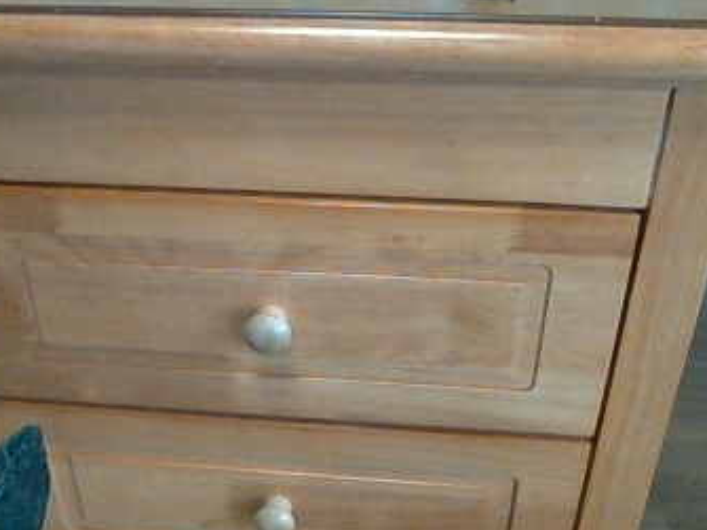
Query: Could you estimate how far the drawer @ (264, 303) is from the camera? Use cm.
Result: 45.5 cm.
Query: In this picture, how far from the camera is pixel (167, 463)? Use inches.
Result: 20.9 in.
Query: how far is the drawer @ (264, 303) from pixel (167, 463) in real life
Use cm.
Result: 14.8 cm.
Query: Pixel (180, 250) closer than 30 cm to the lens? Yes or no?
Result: No.
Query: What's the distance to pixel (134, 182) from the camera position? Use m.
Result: 0.424 m.
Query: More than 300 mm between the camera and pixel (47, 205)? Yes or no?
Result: Yes.
